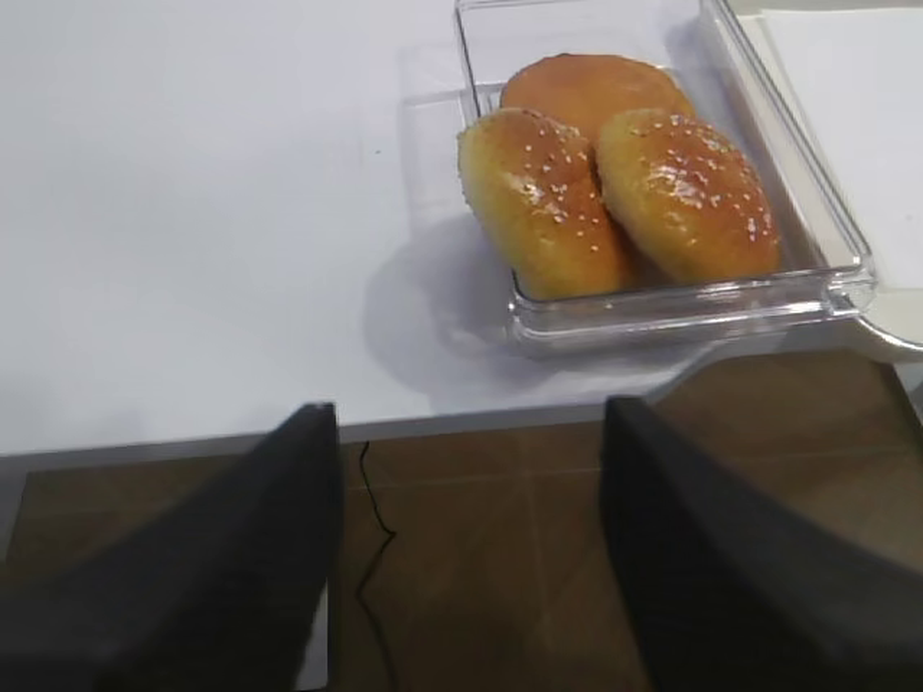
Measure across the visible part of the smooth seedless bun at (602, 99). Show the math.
Actual span ≈ 8.8 cm
Opposite edges: (502, 99), (687, 99)
Span in the image = 687 − 502 = 185 px
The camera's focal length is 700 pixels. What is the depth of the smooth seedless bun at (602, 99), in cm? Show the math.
Depth = focal length × actual span ÷ span in the image = 700 × 8.8 ÷ 185 = 33.3 cm
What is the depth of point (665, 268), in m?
0.266
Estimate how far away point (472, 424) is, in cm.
29.3
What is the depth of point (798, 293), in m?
0.266
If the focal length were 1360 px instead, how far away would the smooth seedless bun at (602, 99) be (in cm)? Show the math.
Depth = focal length × actual span ÷ span in the image = 1360 × 8.8 ÷ 185 = 64.7 cm
